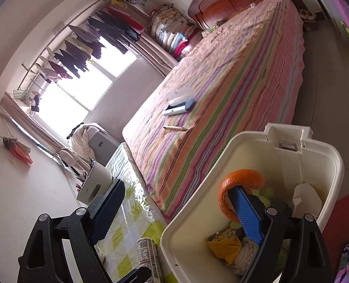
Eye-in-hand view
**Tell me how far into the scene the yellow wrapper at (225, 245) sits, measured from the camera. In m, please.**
0.196 m

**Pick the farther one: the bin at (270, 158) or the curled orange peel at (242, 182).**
the bin

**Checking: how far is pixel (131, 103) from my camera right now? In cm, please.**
267.1 cm

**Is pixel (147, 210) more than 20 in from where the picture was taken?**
no

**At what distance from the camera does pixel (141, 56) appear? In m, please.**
2.573 m

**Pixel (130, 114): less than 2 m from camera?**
no

